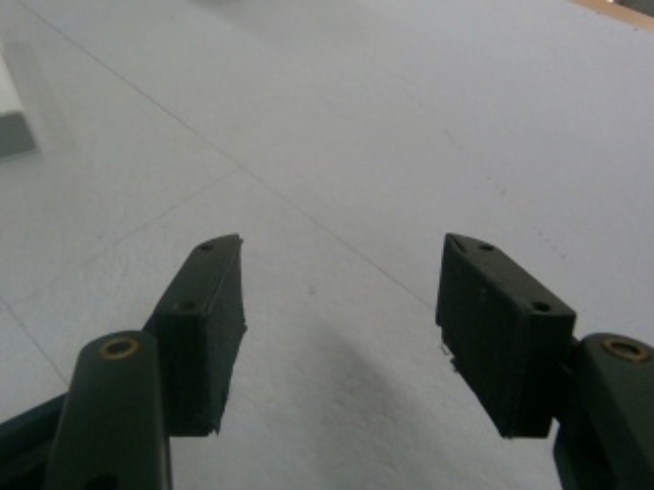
Input: Say which is nearer to the lens: point (285, 282) or point (238, 82).
Output: Point (285, 282) is closest.
Input: Is point (565, 109) at a shallower depth than point (219, 337)? Write 1 for yes and 0 for no.
Output: 0
Input: Which is closer to where the photo was taken from, point (229, 194) or point (399, 329)?
Output: The nearer one is point (399, 329).
Input: distance from point (229, 194) to point (399, 329)? No need to be exact.
Output: It comes to 8 cm.
